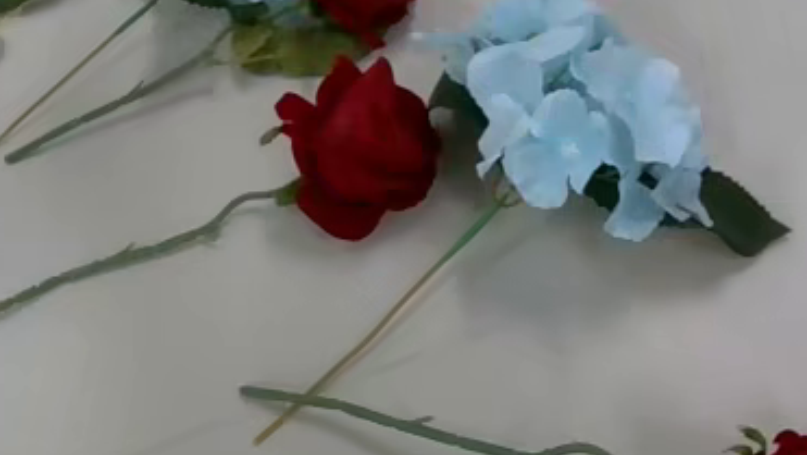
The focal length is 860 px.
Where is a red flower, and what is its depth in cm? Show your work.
Position in the image: (359, 151)
Opposite edges: (301, 179), (423, 103)
Size in pixels = √((423 − 301)² + (179 − 103)²) = 144 px
True size ≈ 7.8 cm
Distance = focal length × true size / size in pixels = 860 × 7.8 / 144 = 46.6 cm
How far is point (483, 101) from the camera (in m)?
0.399
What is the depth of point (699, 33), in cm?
48.5
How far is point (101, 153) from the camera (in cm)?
57.6
